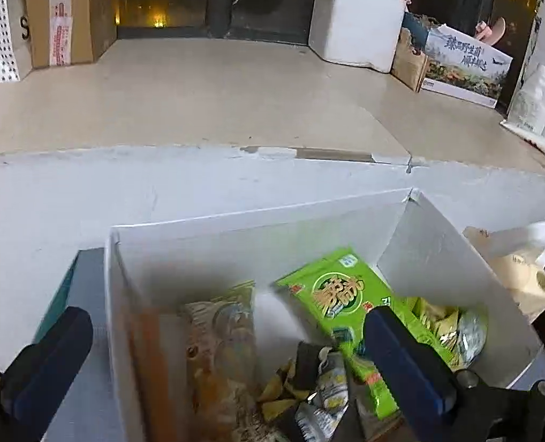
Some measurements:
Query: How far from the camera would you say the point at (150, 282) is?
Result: It's roughly 25.7 centimetres from the lens.
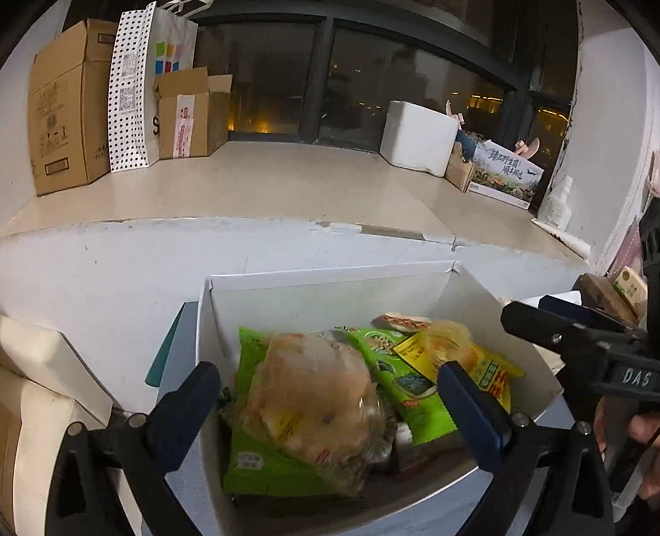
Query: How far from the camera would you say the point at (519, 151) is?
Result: It's roughly 61.3 centimetres from the lens.
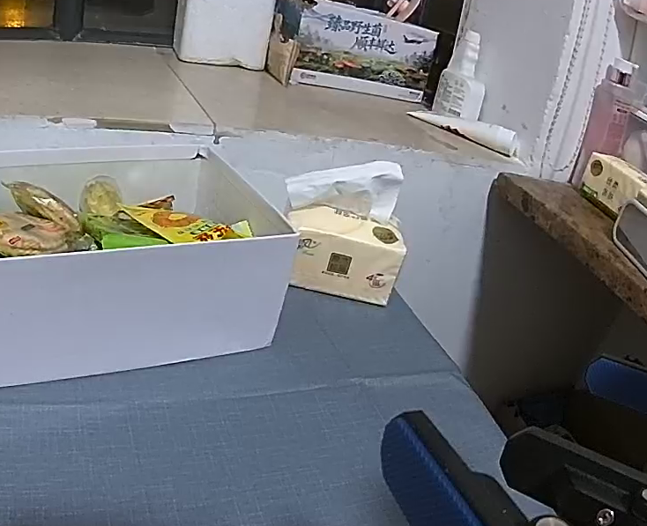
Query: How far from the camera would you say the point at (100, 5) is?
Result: It's roughly 96.5 centimetres from the lens.
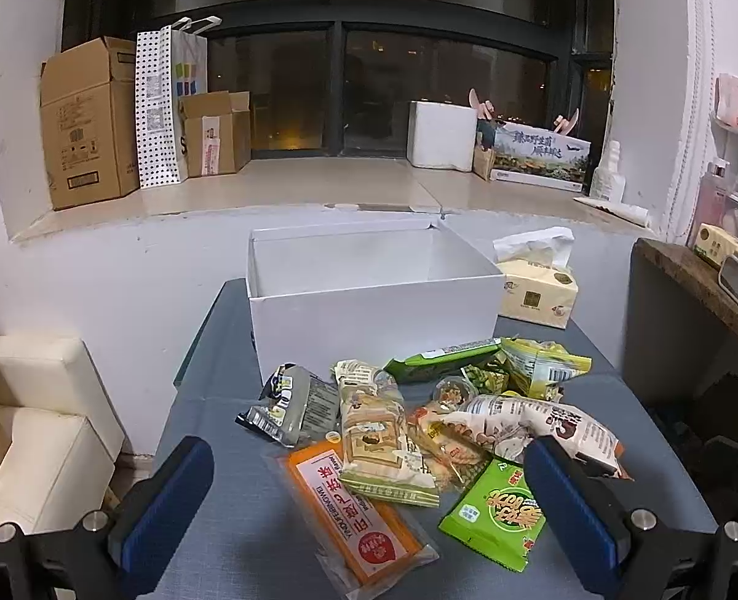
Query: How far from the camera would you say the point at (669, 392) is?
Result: It's roughly 97.8 centimetres from the lens.
